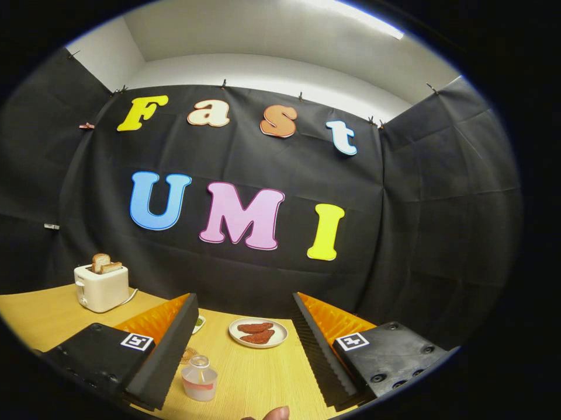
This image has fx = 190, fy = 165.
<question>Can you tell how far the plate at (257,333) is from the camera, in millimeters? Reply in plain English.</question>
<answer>483 mm from the camera.</answer>
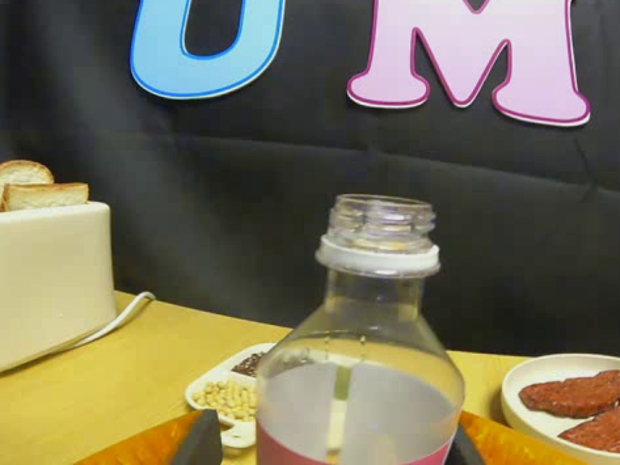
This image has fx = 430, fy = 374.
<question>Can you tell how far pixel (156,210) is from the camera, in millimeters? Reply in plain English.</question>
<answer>647 mm from the camera.</answer>
